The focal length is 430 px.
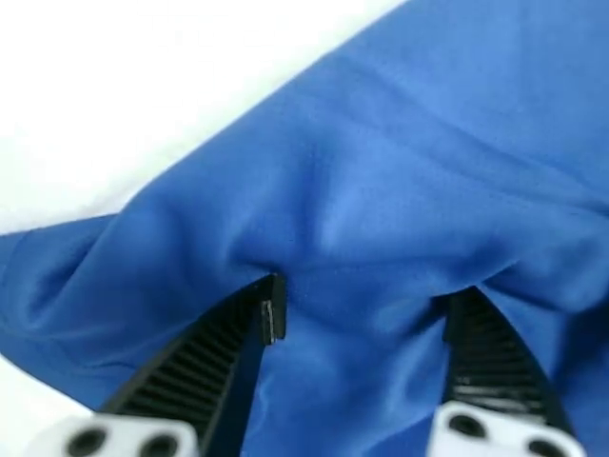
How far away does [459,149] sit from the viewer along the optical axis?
93 millimetres

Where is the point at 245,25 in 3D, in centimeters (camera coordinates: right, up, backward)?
(-1.0, 4.0, -8.9)

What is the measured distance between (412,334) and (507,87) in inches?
2.58

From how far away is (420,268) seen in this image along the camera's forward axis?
10.6cm

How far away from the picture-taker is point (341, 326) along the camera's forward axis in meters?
0.116

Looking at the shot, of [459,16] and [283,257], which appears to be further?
[283,257]

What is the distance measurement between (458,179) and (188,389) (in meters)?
0.071

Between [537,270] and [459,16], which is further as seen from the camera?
[537,270]

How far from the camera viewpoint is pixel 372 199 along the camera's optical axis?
9.6 centimetres

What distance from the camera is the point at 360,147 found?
0.302 feet

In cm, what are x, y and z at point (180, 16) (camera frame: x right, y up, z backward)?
(-2.3, 4.1, -8.7)

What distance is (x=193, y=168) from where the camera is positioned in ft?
0.304

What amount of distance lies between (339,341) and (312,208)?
4.3 centimetres

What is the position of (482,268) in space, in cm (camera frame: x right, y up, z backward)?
(4.6, -1.1, -10.5)

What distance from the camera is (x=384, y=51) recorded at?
8.2 cm

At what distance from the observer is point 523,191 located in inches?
3.82

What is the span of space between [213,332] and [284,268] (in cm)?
2.3

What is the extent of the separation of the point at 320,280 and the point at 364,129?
39 millimetres

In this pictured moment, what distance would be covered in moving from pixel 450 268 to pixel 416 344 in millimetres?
26

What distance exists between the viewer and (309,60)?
0.304 ft
